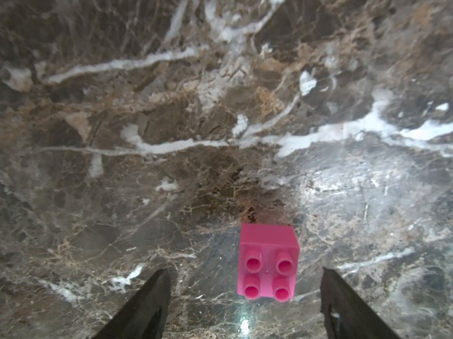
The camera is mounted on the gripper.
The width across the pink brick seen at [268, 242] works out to 0.029 m.
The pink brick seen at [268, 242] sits 0.102 m from the camera.
